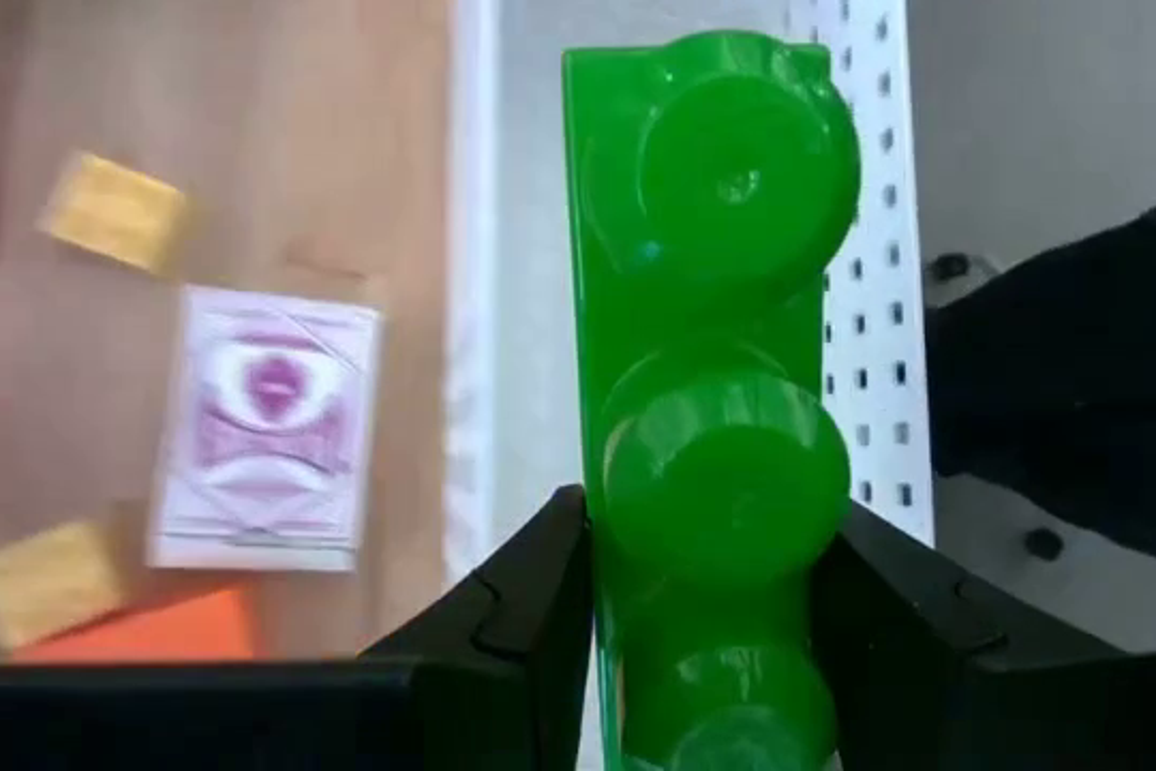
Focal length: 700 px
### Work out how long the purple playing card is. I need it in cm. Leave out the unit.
9.8

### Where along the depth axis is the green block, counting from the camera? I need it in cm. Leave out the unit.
7.4

